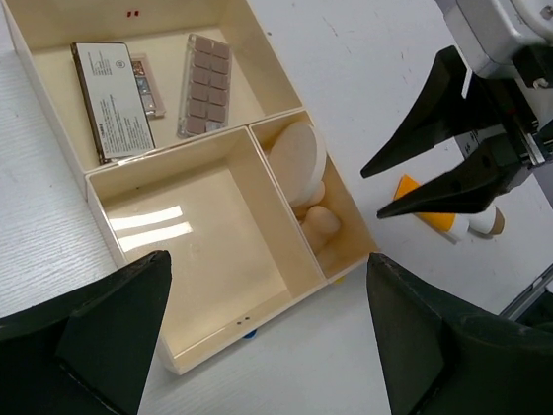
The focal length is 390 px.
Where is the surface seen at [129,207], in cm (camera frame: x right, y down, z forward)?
(-13.9, 0.1, 36.8)

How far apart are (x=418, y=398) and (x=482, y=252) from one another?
540mm

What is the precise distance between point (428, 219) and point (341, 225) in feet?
0.563

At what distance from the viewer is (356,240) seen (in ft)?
1.335

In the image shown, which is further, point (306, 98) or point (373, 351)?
point (306, 98)

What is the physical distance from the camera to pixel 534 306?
1.845ft

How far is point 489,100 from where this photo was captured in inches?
8.88

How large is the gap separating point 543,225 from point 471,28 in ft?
1.968

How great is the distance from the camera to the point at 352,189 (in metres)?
0.492

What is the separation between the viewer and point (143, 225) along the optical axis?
0.368 meters

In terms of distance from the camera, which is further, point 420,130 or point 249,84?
point 249,84

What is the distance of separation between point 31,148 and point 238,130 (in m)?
0.187

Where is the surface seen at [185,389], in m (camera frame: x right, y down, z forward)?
(-0.082, 0.163, 0.342)

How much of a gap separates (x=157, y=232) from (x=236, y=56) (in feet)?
0.780

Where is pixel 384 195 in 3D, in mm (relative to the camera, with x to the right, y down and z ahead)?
(143, -16, 513)

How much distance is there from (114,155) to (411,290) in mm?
320

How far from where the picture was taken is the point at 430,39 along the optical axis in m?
0.665

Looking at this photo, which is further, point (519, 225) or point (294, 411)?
point (519, 225)

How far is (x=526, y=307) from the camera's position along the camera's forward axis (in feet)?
1.828

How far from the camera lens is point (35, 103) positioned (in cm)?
36.3

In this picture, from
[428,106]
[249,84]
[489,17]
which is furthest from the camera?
[249,84]

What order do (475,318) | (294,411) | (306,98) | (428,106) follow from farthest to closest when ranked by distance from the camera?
(306,98) → (294,411) → (428,106) → (475,318)

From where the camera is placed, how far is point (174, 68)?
1.420ft
